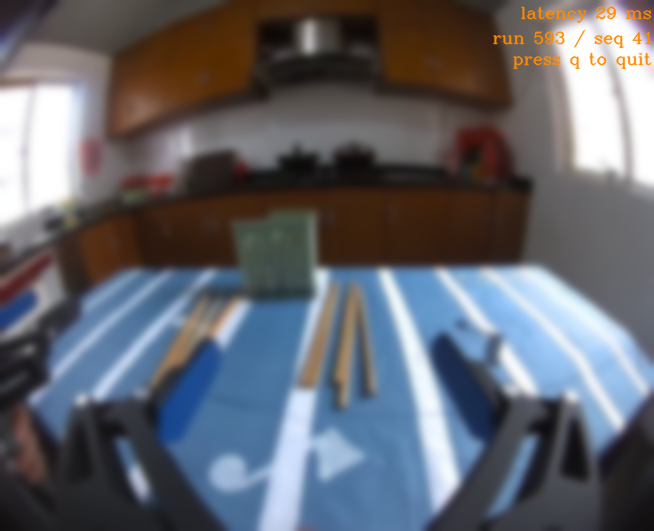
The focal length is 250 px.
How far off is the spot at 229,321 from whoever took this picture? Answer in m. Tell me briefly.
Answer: Depth: 0.366 meters.
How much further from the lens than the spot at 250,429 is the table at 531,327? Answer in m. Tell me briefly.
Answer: That's about 0.105 meters.
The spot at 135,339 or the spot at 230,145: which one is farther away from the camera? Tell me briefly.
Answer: The farther one is the spot at 230,145.
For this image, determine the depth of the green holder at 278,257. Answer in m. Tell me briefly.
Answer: I'd say 0.398 meters.
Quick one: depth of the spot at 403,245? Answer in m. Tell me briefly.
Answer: 1.564 meters, roughly.
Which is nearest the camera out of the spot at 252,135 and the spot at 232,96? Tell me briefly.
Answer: The nearer one is the spot at 232,96.
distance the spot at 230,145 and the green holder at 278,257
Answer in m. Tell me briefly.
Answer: Looks like 1.935 meters.
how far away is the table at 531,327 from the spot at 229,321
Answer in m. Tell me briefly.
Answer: Best guess: 0.486 meters.
